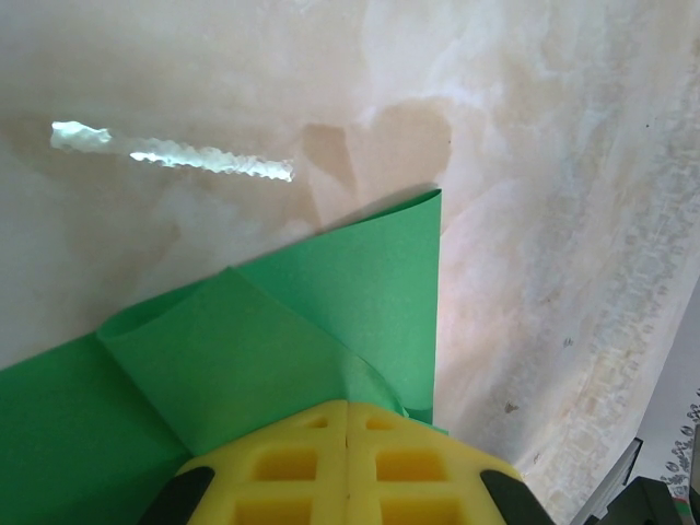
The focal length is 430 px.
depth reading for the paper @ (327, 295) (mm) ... 78
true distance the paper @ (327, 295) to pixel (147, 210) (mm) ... 35
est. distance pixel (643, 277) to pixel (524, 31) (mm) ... 243
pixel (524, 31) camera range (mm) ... 97
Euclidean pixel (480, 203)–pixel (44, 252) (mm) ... 91
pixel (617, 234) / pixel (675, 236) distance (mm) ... 157
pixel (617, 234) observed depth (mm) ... 202
